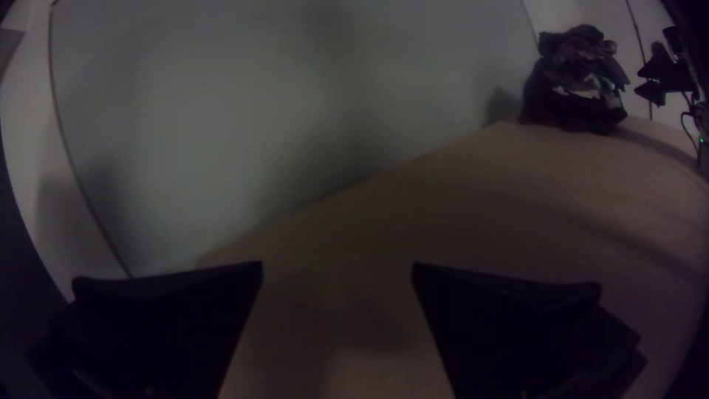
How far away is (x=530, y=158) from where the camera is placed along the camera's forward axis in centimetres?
36.7

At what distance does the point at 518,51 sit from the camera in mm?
695

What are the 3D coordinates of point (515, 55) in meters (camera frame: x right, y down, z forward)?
(0.716, -0.594, 0.698)

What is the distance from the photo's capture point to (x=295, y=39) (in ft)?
1.72

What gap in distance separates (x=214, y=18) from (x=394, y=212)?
611 millimetres

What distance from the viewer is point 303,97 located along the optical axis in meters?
0.58

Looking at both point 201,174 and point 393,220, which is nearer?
point 393,220

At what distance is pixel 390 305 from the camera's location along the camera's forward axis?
0.23m

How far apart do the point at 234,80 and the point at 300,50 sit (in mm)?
177

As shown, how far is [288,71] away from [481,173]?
0.48m

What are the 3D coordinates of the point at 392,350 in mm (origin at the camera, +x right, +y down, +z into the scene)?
(47, 123, 185)

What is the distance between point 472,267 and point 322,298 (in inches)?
6.59

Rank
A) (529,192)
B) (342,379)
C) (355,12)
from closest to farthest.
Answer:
(342,379), (529,192), (355,12)

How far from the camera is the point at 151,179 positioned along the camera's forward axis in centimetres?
55.0

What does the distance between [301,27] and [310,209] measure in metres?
0.45

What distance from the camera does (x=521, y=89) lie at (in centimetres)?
75.5

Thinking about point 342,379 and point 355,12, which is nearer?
point 342,379

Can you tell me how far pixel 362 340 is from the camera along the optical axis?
206 millimetres

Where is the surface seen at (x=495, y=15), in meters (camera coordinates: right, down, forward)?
(0.599, -0.715, 0.618)

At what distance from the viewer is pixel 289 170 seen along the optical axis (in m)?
0.64

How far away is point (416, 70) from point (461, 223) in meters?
0.53

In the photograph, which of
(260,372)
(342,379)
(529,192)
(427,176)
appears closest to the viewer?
(342,379)

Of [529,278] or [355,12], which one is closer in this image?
[529,278]
